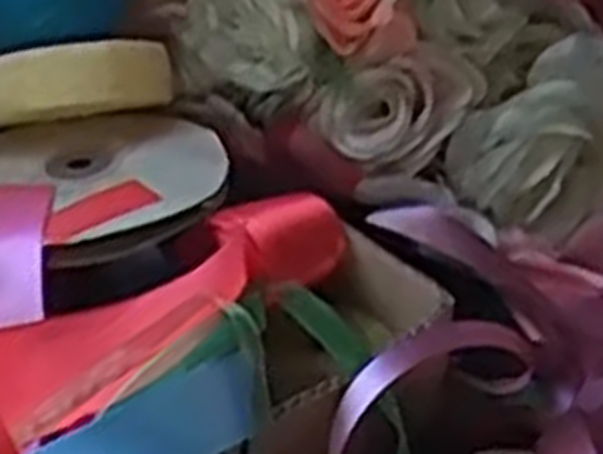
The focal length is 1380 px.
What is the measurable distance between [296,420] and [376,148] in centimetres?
19.4

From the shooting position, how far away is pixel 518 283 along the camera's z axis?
58.7 cm

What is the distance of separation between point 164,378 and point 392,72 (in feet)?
0.779

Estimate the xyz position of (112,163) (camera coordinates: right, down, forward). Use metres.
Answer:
(-0.076, -0.026, 0.556)

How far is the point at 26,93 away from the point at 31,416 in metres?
0.149

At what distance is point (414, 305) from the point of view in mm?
531

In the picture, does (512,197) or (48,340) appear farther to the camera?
(512,197)

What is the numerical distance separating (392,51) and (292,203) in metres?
0.113

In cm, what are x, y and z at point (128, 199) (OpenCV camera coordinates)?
(-6.6, -1.1, 53.1)

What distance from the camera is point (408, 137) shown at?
630mm

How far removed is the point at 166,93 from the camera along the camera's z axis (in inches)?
23.18

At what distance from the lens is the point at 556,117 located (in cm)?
62.9

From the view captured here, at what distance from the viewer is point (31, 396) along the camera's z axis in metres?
0.474

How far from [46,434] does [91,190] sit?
116mm

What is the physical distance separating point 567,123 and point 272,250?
180mm

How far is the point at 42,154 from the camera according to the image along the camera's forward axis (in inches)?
22.38

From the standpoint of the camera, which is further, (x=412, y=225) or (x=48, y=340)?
(x=412, y=225)

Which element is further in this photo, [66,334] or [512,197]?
[512,197]

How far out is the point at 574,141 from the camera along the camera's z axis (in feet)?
2.003

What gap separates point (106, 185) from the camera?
547 millimetres

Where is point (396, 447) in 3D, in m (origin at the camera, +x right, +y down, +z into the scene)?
(0.033, 0.076, 0.480)
